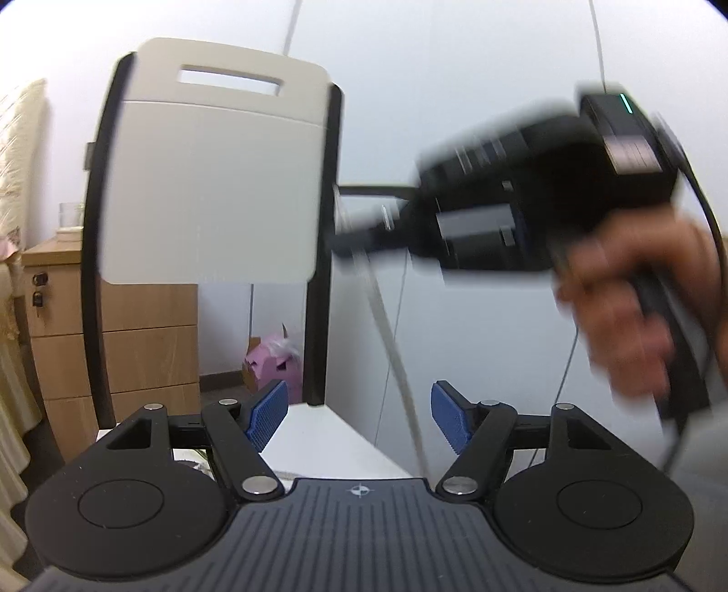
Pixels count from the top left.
**nearer the camera? the point at x=238, y=154 or the point at x=124, y=400**
point at x=238, y=154

**What distance separates the point at x=376, y=43 from the camera? (Unit: inches)**
27.1

**Depth reading at the point at x=152, y=339? (Unit: inches)**
25.5

**Find the depth of the point at x=107, y=441. (Unit: inches)**
2.6

**I want to know how far the point at x=250, y=294 is from the camera. (Unit: inches)**
50.0

